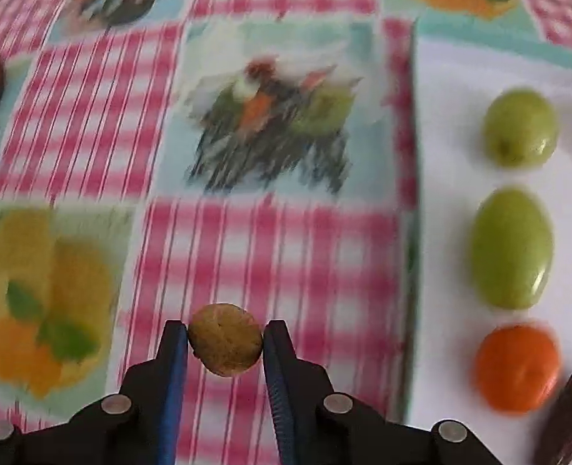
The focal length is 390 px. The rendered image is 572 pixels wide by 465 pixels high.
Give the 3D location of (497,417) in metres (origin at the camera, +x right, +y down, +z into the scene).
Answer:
(0.096, 0.079, 0.136)

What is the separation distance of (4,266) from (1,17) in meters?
0.257

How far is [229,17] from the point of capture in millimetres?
208

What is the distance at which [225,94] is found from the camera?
0.637ft

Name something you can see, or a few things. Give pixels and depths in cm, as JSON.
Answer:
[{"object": "small brown round fruit", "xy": [225, 340], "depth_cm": 11.0}, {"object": "orange", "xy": [517, 368], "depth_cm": 11.6}, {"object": "oval green fruit", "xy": [513, 248], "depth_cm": 12.5}, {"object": "checked tablecloth", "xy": [259, 241], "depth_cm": 16.9}, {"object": "rounder green fruit", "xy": [520, 127], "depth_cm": 13.9}]

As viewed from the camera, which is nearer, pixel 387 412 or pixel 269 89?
pixel 387 412

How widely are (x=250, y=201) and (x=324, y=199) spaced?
3.4 cm

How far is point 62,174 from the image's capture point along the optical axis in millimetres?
187

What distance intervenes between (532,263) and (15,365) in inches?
9.53

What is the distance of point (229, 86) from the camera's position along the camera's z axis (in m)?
0.196

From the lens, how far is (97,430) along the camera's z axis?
62 millimetres

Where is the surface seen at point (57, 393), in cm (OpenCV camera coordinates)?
(-10.8, 8.0, 15.1)

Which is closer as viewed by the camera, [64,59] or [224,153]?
[224,153]

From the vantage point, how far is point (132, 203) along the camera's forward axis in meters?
0.179

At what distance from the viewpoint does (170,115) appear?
193mm

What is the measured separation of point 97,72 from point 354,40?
0.159 metres

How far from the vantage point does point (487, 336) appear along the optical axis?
134 millimetres

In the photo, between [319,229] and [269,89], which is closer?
[319,229]
